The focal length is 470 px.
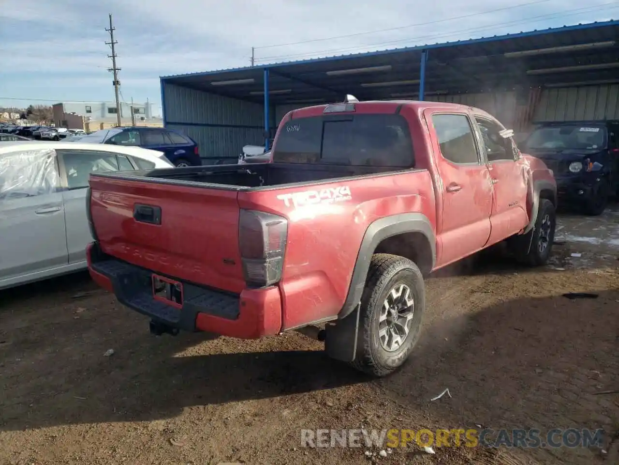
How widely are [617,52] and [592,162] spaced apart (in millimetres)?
6311

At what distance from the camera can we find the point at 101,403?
3.12m

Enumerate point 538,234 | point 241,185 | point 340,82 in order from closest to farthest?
point 241,185 → point 538,234 → point 340,82

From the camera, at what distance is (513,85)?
60.8 feet

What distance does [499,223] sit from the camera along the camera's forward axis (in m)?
4.70

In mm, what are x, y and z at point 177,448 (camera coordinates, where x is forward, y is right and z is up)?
(2658, -753, -1229)

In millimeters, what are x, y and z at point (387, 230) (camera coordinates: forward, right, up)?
(3152, 524, 11)

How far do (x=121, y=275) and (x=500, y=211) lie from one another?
11.8ft

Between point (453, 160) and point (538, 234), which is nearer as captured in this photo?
point (453, 160)

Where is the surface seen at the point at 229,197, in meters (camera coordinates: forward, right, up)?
(2.52, -0.43, 0.19)

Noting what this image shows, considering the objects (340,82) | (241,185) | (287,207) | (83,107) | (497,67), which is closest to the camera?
(287,207)

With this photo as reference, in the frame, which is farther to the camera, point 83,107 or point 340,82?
point 83,107

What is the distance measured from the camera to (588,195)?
9.05 meters

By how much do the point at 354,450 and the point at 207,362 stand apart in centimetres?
151

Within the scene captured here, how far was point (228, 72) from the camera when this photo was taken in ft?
58.2

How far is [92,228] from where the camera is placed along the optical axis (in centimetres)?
367

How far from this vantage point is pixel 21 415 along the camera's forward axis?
2.99 m

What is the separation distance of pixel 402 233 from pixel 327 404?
4.22 ft

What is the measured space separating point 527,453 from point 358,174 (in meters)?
2.46

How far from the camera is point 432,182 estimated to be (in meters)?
3.67

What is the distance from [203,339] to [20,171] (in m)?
2.59

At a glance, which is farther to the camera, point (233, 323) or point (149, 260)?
point (149, 260)

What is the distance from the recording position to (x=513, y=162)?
5020 millimetres
